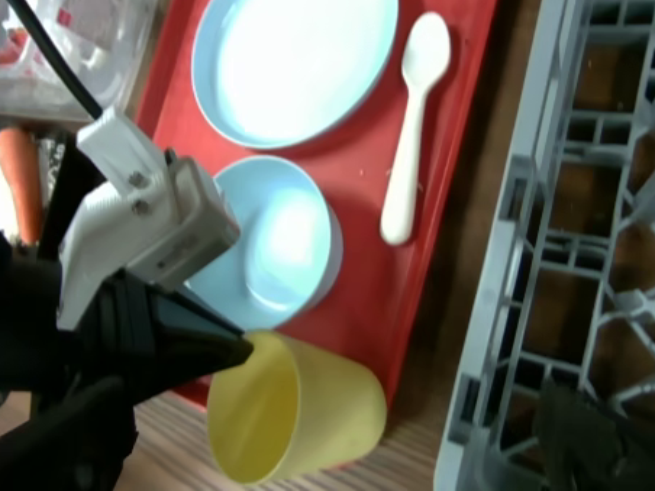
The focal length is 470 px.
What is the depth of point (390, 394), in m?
0.29
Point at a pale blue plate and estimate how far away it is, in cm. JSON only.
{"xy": [297, 25], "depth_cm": 38.2}
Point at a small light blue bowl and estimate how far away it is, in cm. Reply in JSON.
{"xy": [268, 280], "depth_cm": 35.1}
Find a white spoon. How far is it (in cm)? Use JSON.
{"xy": [426, 57], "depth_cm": 32.0}
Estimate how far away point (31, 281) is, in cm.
18.6
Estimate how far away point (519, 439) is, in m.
0.26
